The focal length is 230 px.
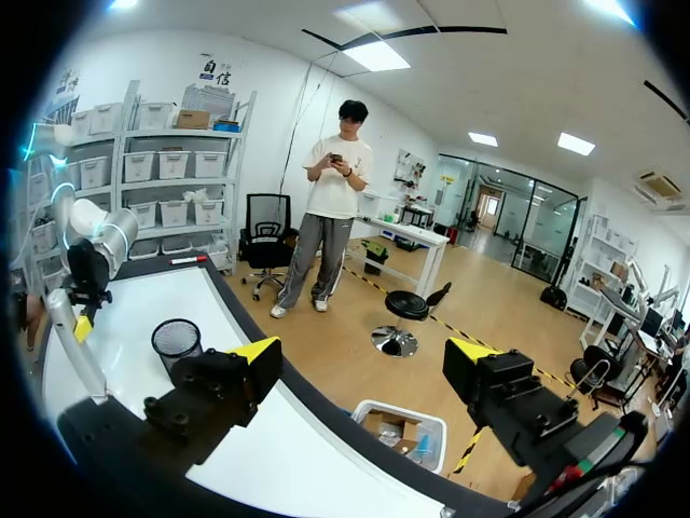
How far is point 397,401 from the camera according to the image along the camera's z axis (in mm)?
1149

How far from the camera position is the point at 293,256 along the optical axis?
1.626m

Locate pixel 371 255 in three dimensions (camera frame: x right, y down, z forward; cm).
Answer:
(15.7, -5.1, 275.8)

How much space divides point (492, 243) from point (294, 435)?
626.4 cm

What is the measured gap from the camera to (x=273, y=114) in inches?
80.54

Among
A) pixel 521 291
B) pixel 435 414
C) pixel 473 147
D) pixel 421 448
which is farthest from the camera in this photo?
pixel 473 147

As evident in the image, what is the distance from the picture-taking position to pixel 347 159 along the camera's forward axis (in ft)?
4.763

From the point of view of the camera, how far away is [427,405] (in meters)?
1.135

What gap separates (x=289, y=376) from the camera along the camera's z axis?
1.182 feet

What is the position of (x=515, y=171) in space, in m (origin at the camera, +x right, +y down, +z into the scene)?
(4.067, -2.282, 4.518)

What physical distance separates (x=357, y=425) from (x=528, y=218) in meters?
6.350

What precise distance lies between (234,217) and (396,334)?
5.715 feet

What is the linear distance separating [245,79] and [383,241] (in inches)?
141.33

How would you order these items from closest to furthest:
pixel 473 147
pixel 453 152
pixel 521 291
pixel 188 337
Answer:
pixel 188 337 < pixel 521 291 < pixel 473 147 < pixel 453 152

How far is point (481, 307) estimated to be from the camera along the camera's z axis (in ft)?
8.333

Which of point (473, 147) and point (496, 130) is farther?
point (473, 147)

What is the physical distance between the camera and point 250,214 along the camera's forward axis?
5.878 ft

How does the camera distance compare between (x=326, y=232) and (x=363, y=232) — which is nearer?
(x=326, y=232)

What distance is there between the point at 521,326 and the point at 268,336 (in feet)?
9.018

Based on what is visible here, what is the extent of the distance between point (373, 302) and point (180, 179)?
6.865 feet

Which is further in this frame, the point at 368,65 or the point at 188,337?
the point at 368,65

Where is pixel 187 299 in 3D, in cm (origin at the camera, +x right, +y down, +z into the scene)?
(-44.2, 10.3, 45.7)

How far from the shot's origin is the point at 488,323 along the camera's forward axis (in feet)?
7.122
